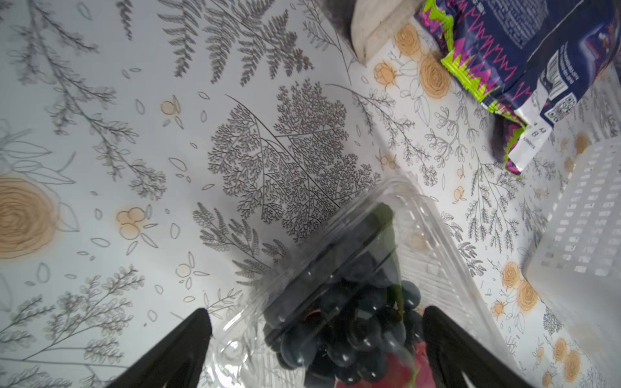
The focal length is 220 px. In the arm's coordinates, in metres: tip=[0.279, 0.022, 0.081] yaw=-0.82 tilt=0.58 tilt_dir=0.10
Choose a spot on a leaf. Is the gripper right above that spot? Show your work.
Leaf: pixel (68, 224)
Where the gripper would land: (279, 265)
Error right in the picture ≈ -0.117 m
Error up in the picture ≈ 0.035 m
Picture right, in the arm's axes = (cos(yaw), sin(yaw)) = (cos(-0.82), sin(-0.82)) = (0.682, -0.731)
Picture up, in the arm's axes = (-sin(yaw), cos(yaw)) = (0.731, 0.682)
Move = error right · picture right + error up · picture up = -0.117 · (0.682, -0.731) + 0.035 · (0.731, 0.682) = (-0.054, 0.109) m
Target = tip + move = (0.279, 0.022) + (-0.054, 0.109) = (0.225, 0.131) m
Length of the move = √((-0.054)² + 0.109²) = 0.122 m
Lined up (within 0.02 m)? 0.122 ≥ 0.02, so no
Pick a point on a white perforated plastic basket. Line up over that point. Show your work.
White perforated plastic basket: pixel (568, 251)
Where the gripper would land: (279, 265)
Error right in the picture ≈ 0.280 m
Error up in the picture ≈ -0.008 m, ignoring height (the point only appears above the landing spot because of the viewpoint)
Picture right, in the arm's axes = (cos(yaw), sin(yaw)) = (cos(-0.82), sin(-0.82)) = (0.682, -0.731)
Picture up, in the arm's axes = (-sin(yaw), cos(yaw)) = (0.731, 0.682)
Move = error right · picture right + error up · picture up = 0.280 · (0.682, -0.731) + (-0.008) · (0.731, 0.682) = (0.185, -0.210) m
Target = tip + move = (0.279, 0.022) + (0.185, -0.210) = (0.464, -0.188) m
Length of the move = √(0.185² + (-0.210)²) = 0.280 m
Lined up before the move (within 0.02 m)? 0.280 ≥ 0.02, so no
